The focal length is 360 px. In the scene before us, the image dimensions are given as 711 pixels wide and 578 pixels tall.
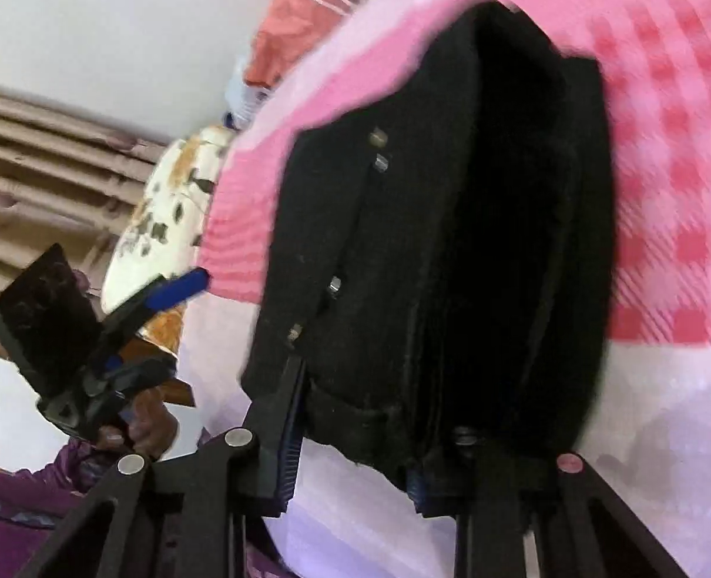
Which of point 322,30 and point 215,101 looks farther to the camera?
point 215,101

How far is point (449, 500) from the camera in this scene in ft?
0.213

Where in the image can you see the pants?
[439,229]

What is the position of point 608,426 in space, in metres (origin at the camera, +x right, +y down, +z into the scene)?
(0.086, 0.048, 0.095)

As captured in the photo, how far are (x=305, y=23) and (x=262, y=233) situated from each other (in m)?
0.365

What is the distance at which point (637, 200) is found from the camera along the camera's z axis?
103 millimetres

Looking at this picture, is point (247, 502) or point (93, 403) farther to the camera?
point (93, 403)

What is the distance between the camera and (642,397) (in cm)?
8.8

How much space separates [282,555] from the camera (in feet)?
0.685

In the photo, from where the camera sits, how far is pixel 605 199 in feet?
0.357

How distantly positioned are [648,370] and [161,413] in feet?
1.115

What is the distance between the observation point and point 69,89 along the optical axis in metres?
0.812

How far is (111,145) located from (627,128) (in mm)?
1449

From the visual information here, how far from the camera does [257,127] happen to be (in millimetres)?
665

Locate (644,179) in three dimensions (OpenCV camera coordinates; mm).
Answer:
(111, -41, 101)

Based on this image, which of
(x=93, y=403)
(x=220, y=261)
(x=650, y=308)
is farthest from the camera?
(x=220, y=261)

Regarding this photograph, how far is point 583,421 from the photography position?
0.102 metres

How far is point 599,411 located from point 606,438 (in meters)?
0.011
